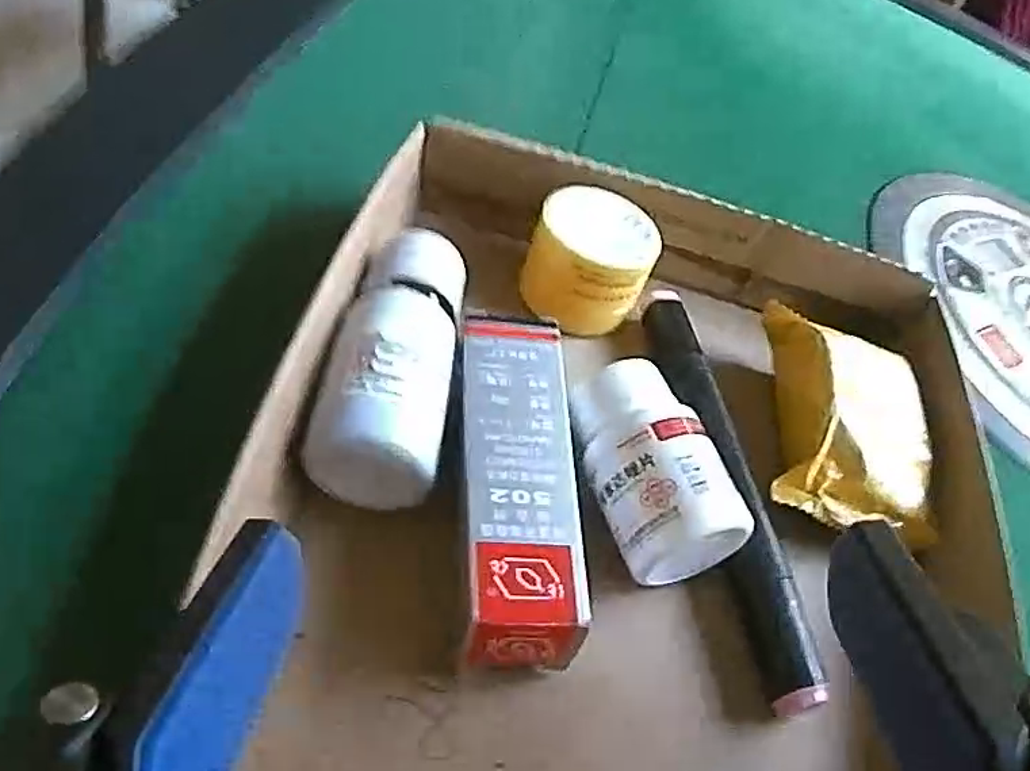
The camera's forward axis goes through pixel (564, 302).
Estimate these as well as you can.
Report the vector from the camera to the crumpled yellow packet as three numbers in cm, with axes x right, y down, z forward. (8.8, 3.8, 24.1)
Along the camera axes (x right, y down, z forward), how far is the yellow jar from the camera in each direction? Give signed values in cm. (0.8, -1.5, 25.5)
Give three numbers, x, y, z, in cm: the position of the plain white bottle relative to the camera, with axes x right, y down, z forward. (-4.4, 1.4, 20.3)
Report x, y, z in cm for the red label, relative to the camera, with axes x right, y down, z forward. (2.8, 3.1, 21.1)
